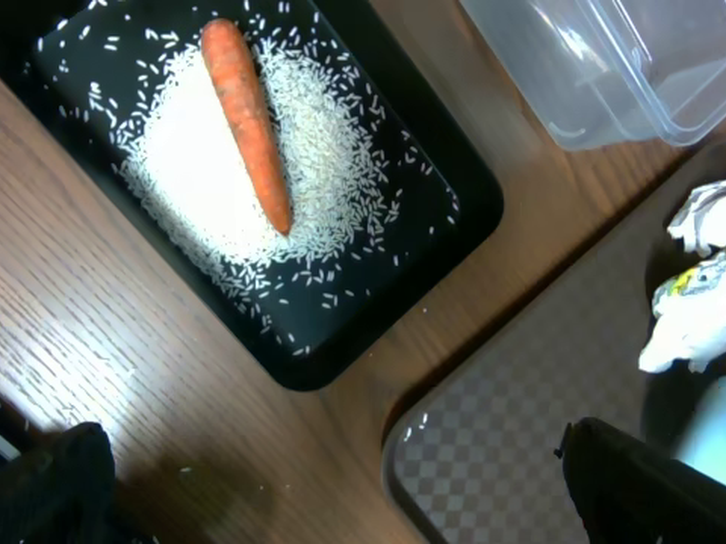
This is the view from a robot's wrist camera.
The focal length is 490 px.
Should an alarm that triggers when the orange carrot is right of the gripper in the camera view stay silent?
Yes.
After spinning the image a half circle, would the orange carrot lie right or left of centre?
Right.
